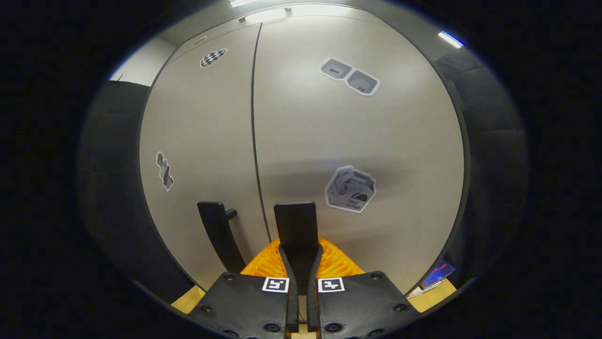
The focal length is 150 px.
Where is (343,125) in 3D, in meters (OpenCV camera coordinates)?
(0.041, -0.054, 0.139)

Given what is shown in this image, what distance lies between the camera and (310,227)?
0.368ft

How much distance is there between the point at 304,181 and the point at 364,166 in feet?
0.206

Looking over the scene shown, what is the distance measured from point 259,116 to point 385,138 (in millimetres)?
135

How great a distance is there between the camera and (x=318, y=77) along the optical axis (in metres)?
0.133

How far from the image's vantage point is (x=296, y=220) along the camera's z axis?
112mm

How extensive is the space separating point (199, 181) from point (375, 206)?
0.208m

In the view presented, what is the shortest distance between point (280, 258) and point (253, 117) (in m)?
0.150

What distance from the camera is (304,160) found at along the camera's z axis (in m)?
0.145

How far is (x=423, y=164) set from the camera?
0.141 m

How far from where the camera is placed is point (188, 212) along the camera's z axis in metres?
0.158

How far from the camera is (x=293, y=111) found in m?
0.138

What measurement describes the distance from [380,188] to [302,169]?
8.7cm

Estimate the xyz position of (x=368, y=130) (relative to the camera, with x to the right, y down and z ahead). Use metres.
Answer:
(0.068, -0.050, 0.139)

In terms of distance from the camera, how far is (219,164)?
0.489 feet

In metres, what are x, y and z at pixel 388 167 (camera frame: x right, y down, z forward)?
(0.093, -0.007, 0.143)

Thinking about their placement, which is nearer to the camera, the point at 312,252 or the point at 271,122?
the point at 312,252

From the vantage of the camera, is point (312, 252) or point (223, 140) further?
point (223, 140)

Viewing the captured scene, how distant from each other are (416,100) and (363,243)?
0.720 feet

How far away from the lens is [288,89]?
0.135 meters

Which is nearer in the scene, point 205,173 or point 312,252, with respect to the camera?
point 312,252
